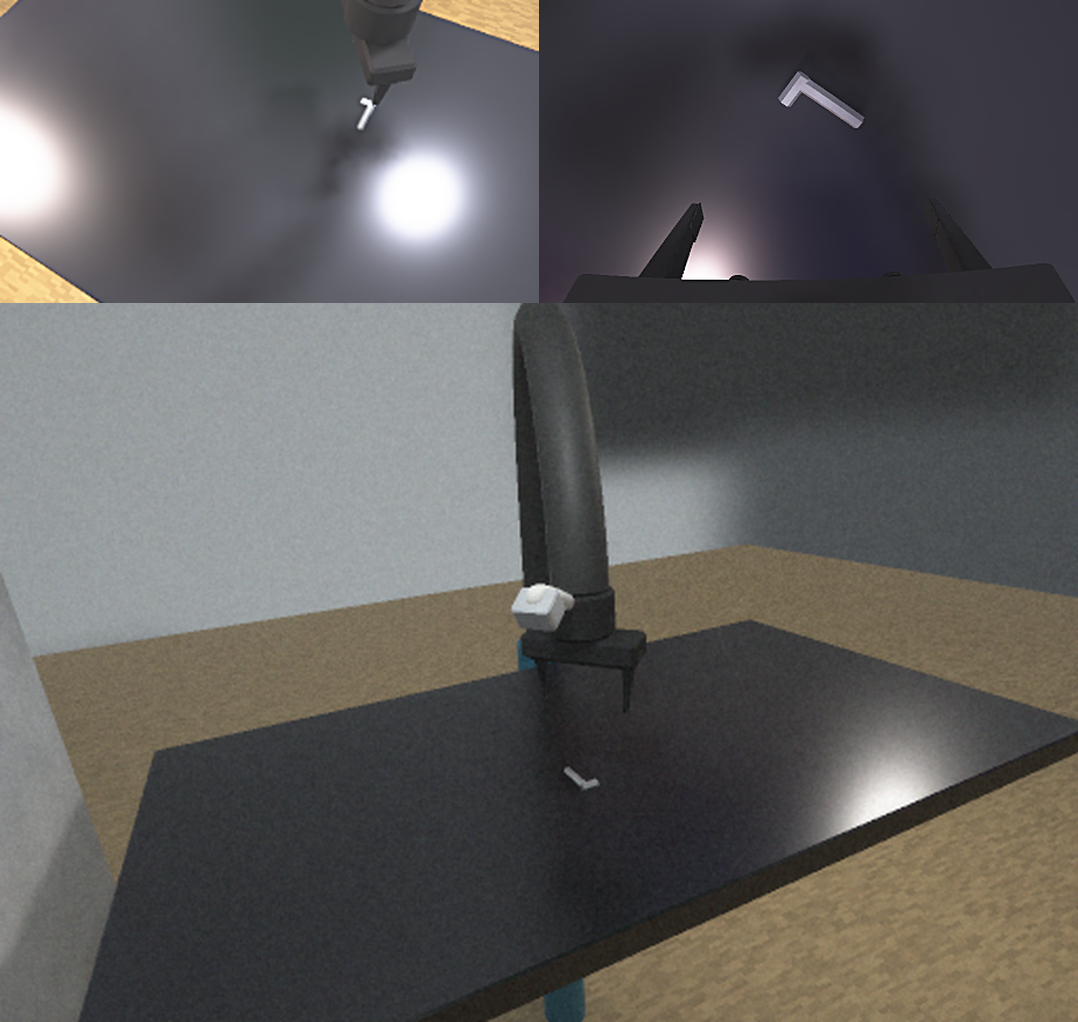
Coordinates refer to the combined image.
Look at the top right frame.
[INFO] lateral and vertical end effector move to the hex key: right: 0.004 meters; up: 0.015 meters
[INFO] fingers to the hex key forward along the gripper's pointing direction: 0.075 meters
